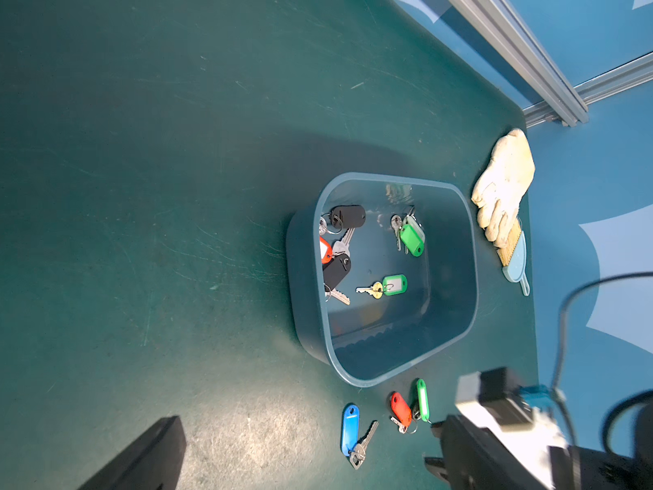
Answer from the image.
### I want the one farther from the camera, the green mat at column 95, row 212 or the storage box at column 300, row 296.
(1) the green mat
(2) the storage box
2

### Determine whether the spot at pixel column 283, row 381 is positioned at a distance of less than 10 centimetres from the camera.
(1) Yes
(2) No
2

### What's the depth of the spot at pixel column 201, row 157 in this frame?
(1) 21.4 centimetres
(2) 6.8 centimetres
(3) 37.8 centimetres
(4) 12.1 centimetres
1

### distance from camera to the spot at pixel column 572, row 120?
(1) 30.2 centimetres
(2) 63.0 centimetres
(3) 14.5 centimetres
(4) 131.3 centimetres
2

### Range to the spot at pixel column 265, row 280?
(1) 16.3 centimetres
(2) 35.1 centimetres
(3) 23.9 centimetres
3

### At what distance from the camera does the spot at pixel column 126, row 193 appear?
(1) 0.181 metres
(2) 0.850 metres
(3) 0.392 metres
1

